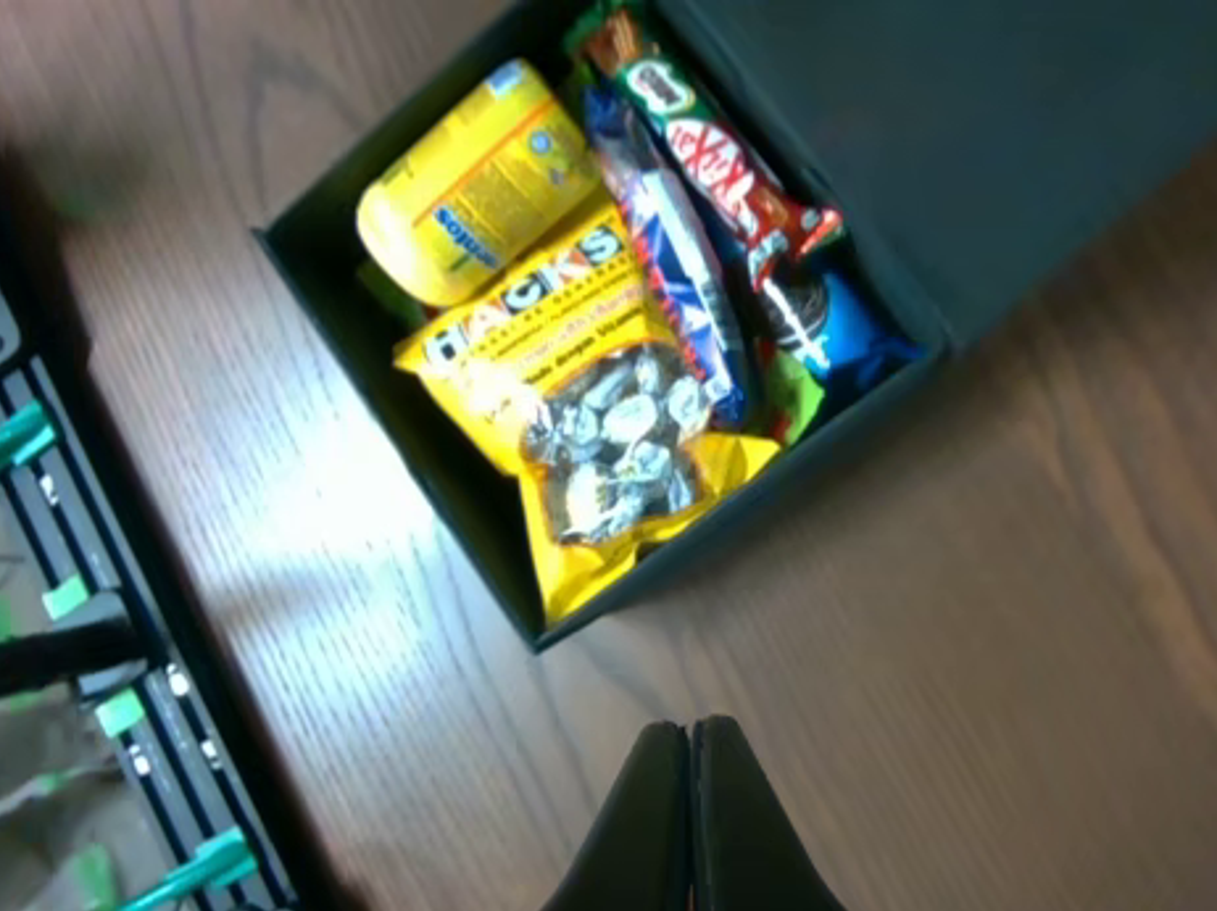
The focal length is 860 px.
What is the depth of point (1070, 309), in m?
0.34
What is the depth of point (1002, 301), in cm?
26.8
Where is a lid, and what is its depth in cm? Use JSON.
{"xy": [1033, 106], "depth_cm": 26.5}
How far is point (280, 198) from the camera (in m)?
0.42
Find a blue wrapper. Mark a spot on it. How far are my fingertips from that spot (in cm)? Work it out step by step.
Where the fingertips would meet: at (675, 784), depth ≈ 9.5 cm
Blue wrapper: at (670, 238), depth ≈ 30.5 cm
Forward = object depth - fingertip depth = 30.5 - 9.5 = 21.0 cm
Right of the fingertips ≈ -0.2 cm
Down from the fingertips ≈ -11.8 cm
Total distance = √(forward² + right² + down²) = √(21.0² + (-0.2)² + (-11.8)²) = 24.1 cm
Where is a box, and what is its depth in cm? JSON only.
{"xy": [981, 119], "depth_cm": 26.8}
